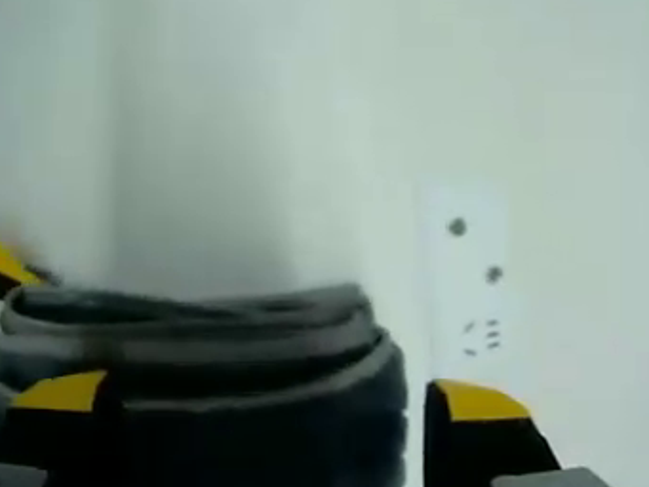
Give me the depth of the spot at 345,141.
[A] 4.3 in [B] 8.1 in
B
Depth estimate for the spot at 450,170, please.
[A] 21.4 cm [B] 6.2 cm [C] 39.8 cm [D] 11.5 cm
A
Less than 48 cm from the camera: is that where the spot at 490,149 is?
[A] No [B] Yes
B
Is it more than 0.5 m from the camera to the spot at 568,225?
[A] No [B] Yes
A
